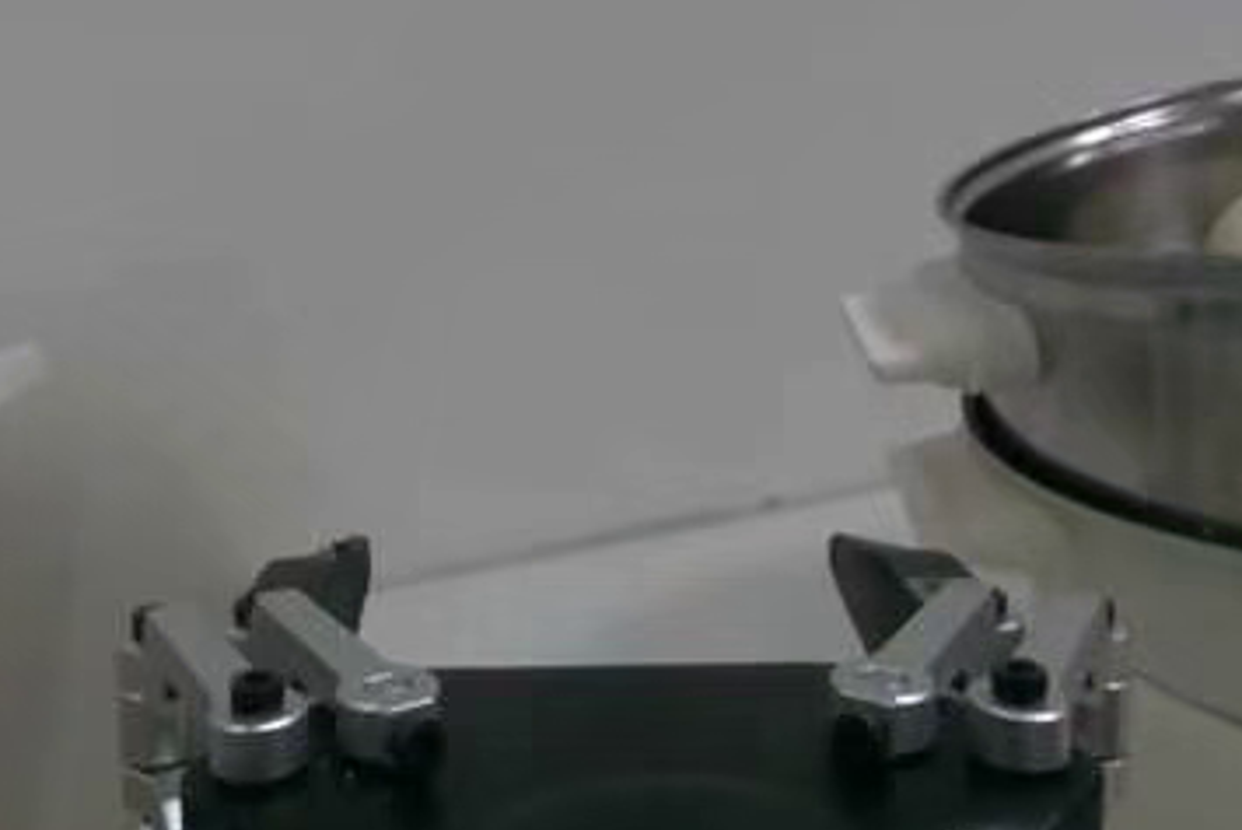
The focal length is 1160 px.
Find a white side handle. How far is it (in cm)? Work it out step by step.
Position in the image: (939, 330)
Edge pixels: (871, 368), (1009, 309)
Apparent size = √((1009 − 871)² + (368 − 309)²) = 150 px
True size ≈ 4.2 cm
Depth = focal length × true size / apparent size = 1160 × 4.2 / 150 = 32.5 cm
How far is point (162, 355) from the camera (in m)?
0.725
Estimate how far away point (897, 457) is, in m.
0.405
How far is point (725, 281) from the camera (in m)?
0.684
